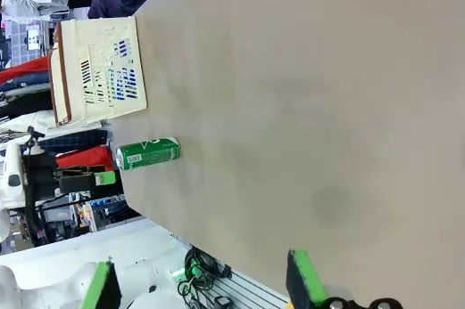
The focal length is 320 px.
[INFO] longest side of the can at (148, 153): 13.7 cm
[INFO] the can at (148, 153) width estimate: 5.2 cm
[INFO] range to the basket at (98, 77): 73.2 cm
